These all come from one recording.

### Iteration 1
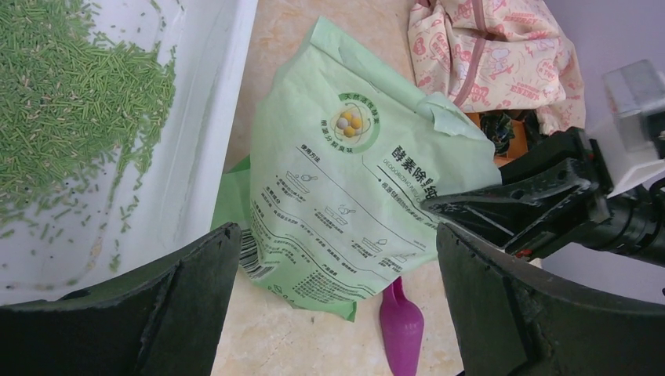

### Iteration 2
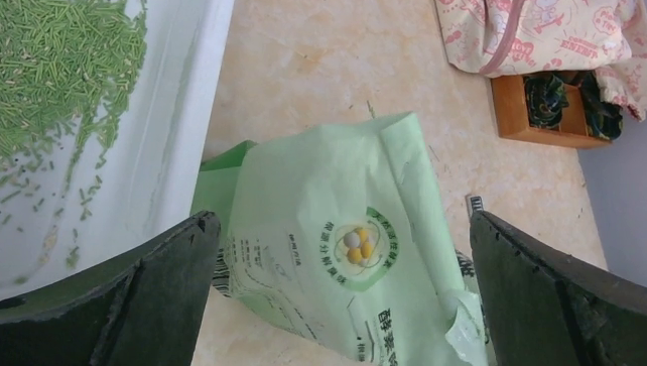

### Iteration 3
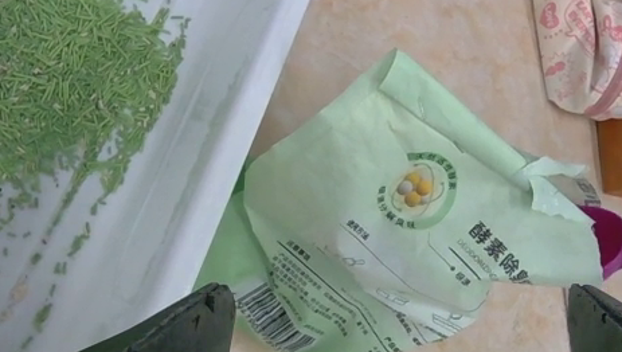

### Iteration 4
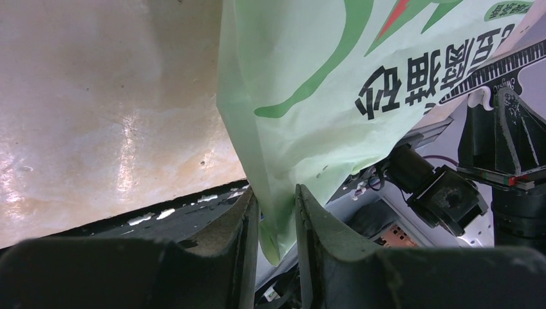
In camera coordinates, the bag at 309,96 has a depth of 12.6 cm.
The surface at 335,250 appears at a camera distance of 6.5 cm.
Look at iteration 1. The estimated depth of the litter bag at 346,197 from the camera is 28.4 cm.
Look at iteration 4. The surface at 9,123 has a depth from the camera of 9.0 cm.
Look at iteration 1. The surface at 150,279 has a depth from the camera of 8.5 cm.
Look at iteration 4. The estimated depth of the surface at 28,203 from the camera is 11.5 cm.
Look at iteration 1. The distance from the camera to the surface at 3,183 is 27.3 cm.
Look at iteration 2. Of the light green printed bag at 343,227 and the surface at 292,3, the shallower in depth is the light green printed bag at 343,227.
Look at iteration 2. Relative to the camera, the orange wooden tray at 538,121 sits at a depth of 62.2 cm.
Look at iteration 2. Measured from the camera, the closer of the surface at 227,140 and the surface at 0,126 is the surface at 0,126.
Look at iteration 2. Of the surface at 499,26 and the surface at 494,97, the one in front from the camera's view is the surface at 499,26.
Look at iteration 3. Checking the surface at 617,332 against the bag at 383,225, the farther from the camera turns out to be the bag at 383,225.
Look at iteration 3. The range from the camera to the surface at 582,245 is 32.5 cm.
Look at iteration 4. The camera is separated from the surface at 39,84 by 8.8 cm.
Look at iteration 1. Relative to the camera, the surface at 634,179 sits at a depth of 21.5 cm.
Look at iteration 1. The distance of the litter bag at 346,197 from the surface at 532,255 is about 16.1 cm.
